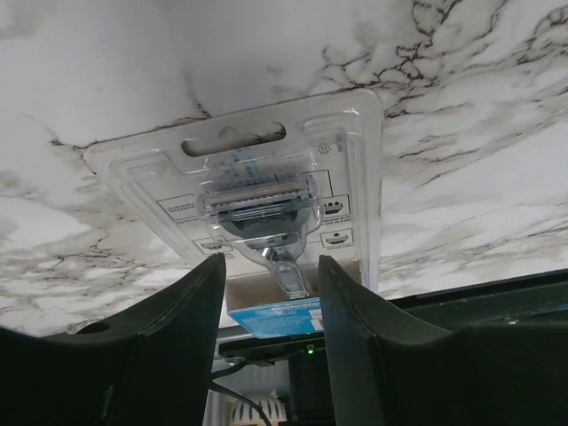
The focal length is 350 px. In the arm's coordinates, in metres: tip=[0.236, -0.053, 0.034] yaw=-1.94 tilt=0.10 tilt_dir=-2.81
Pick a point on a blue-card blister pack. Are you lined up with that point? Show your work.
Blue-card blister pack: pixel (271, 186)
Spot straight below the gripper: (270, 246)
Offset right in the picture ~ 0.002 m
Offset up in the picture ~ 0.029 m
Picture right, in the arm's axes = (cos(yaw), sin(yaw)) = (cos(-1.94), sin(-1.94)) = (-0.361, -0.933)
Picture up, in the arm's axes = (-sin(yaw), cos(yaw)) = (0.933, -0.361)
Move = offset right * picture right + offset up * picture up = 0.002 * (-0.361, -0.933) + 0.029 * (0.933, -0.361) = (0.026, -0.012) m
New position = tip + move = (0.236, -0.053) + (0.026, -0.012) = (0.262, -0.065) m
Distance to move = sqrt(0.026**2 + (-0.012)**2) = 0.029 m
Lined up (within 0.02 m)? 0.029 >= 0.02, so no
